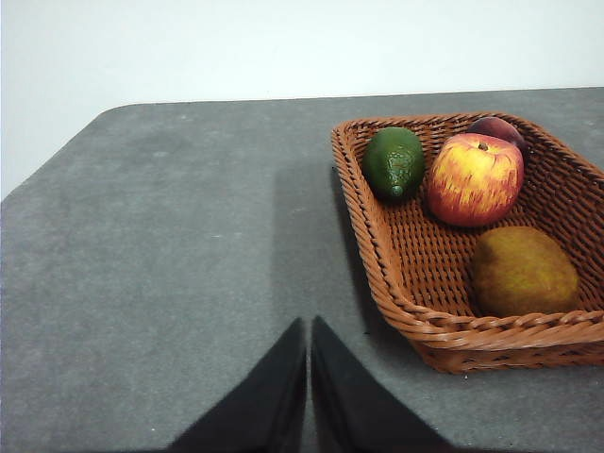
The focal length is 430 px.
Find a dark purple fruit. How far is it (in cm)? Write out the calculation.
Location: (495, 127)
Opposite edges: (475, 121), (526, 141)
Size in the image = √((526 - 475)² + (141 - 121)²) = 55 px
True size ≈ 4.6 cm
Distance = focal length × true size / size in the image = 430 × 4.6 / 55 = 36.0 cm
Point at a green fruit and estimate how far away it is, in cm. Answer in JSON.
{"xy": [394, 162], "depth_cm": 36.1}
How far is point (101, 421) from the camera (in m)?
0.226
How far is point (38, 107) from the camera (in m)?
0.674
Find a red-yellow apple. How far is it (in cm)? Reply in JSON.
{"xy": [474, 179], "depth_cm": 31.4}
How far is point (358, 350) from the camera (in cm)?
26.1
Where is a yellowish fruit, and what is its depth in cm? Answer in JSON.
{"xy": [525, 272], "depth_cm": 24.2}
